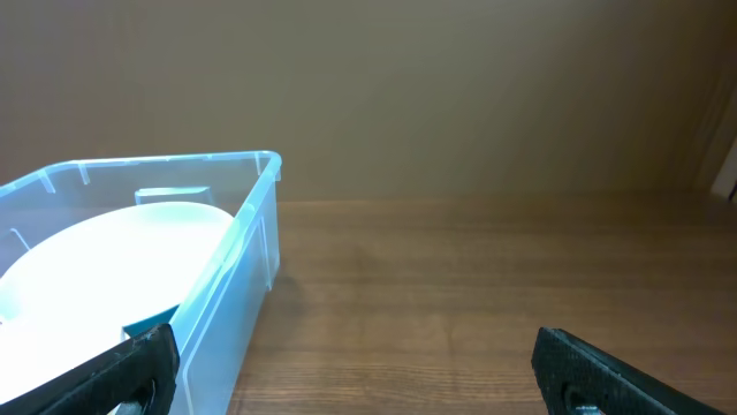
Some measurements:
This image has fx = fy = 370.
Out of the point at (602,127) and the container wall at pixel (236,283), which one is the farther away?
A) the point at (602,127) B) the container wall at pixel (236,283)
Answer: A
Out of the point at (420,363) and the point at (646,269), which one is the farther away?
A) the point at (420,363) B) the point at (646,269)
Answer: B
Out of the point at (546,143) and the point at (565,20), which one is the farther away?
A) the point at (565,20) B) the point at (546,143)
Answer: B
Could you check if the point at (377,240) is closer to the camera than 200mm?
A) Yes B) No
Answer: B
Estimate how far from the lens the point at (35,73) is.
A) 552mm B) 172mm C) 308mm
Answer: A
